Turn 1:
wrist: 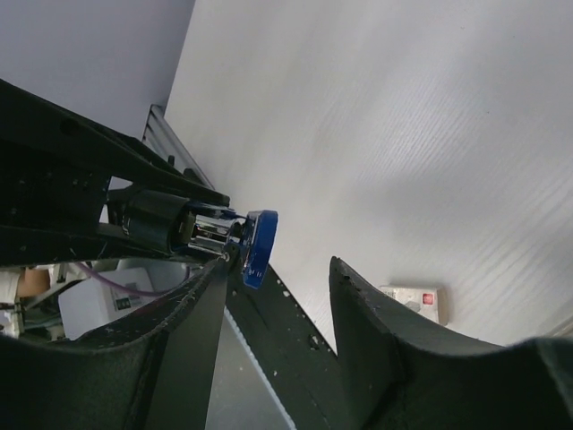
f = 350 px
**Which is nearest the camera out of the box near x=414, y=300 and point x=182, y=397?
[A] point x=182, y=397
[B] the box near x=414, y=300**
A

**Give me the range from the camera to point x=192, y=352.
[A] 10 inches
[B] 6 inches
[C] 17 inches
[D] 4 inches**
D

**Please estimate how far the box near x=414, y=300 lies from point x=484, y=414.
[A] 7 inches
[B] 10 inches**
B

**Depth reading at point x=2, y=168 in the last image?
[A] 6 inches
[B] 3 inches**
A

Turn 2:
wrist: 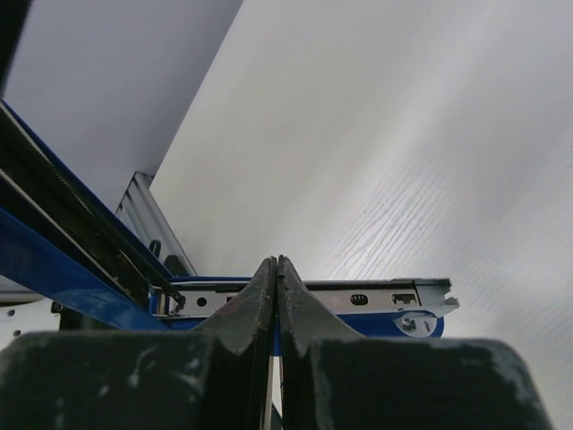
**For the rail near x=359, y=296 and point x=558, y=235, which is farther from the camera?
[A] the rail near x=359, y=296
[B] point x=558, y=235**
B

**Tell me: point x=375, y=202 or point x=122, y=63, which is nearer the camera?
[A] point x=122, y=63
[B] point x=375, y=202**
B

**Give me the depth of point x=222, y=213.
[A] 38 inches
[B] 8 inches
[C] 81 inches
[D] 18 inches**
D

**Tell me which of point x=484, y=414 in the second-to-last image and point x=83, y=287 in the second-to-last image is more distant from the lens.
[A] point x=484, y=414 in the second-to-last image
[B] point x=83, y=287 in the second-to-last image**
B

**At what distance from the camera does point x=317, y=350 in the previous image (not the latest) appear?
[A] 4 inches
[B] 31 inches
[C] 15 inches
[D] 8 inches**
C

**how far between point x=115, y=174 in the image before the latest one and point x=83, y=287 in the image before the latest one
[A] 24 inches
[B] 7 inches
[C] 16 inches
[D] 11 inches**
A

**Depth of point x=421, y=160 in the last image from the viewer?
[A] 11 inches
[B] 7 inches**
A

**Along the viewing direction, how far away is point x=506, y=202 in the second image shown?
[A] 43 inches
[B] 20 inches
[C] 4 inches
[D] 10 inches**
D

